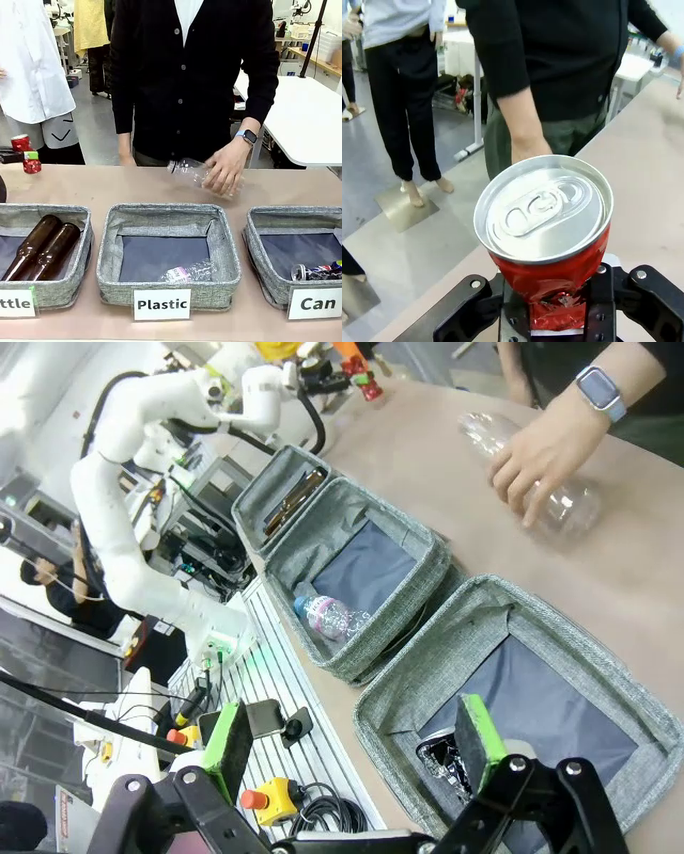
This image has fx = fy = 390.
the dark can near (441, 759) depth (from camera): 36.1 cm
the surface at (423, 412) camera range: 75.3 cm
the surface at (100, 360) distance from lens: 383.5 cm
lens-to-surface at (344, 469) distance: 83.1 cm
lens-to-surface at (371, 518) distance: 66.2 cm
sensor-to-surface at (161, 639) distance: 227.9 cm
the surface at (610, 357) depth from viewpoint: 27.8 cm
